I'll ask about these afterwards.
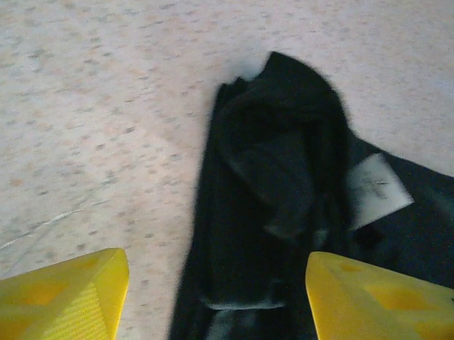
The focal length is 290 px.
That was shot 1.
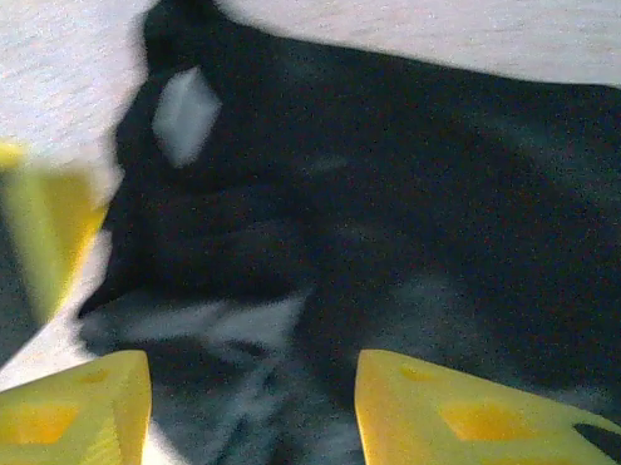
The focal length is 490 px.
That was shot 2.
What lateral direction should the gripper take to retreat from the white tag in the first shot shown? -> left
